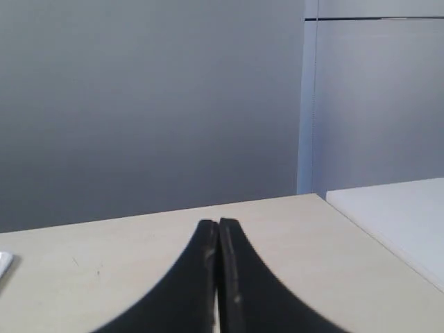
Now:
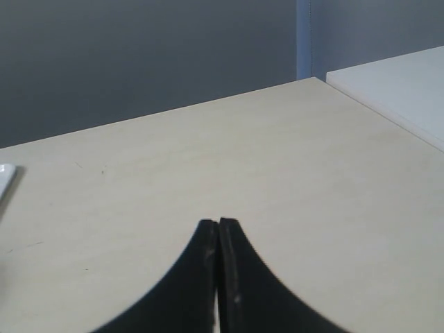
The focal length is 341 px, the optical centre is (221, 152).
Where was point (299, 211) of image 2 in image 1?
out of view
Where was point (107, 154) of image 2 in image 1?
[105, 252]
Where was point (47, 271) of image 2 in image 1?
out of view
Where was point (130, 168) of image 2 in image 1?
[126, 271]
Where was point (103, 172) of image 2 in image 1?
[98, 272]
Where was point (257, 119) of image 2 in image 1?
[257, 231]
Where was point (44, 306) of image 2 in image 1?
out of view
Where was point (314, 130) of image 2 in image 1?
[313, 250]
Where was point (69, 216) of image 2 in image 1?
[56, 320]
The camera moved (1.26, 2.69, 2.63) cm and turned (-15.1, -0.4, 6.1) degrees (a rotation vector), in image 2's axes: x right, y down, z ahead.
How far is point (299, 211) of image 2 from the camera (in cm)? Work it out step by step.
In image 1: out of view, so can't triangulate
Depth by eye ≈ 39.4 cm
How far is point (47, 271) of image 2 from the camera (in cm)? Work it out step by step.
In image 1: out of view, so can't triangulate
Depth by eye ≈ 36.7 cm
